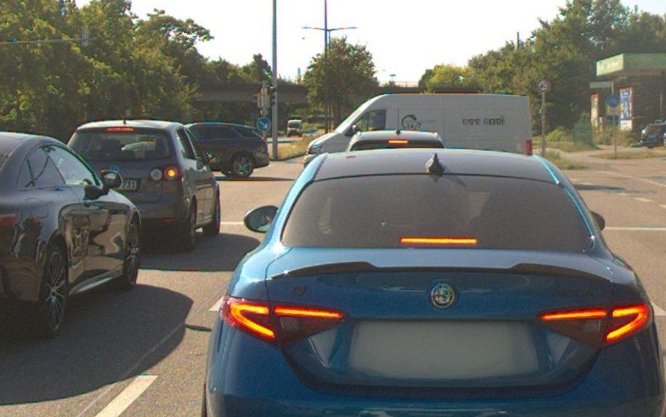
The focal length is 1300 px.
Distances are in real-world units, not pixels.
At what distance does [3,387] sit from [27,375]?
1.05ft

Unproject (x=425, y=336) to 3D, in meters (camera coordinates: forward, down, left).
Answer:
(4.64, 0.43, -0.33)

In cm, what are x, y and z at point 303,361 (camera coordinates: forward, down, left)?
(464, 51, 10)

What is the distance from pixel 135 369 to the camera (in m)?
8.39

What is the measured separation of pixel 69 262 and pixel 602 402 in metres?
6.24

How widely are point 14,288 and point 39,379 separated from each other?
1109 millimetres

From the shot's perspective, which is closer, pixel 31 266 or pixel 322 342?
pixel 322 342

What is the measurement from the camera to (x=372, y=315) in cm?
459

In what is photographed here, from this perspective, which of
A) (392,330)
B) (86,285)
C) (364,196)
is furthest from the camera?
(86,285)

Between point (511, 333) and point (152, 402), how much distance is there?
338cm

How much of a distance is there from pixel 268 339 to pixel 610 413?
4.09 feet

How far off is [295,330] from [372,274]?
0.33 m

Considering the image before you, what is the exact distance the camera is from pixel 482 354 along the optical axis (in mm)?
4579

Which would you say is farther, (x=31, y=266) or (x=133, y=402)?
(x=31, y=266)

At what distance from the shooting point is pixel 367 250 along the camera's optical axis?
486 cm

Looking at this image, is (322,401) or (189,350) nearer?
(322,401)

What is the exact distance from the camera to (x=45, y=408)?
23.9 feet

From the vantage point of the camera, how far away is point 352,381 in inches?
183

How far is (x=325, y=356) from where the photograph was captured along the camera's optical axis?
459cm

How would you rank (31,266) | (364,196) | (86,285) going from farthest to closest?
1. (86,285)
2. (31,266)
3. (364,196)

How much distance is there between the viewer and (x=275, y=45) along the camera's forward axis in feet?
201

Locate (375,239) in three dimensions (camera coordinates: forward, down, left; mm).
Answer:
(4737, 108, -154)

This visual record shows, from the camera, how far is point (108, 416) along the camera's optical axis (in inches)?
275
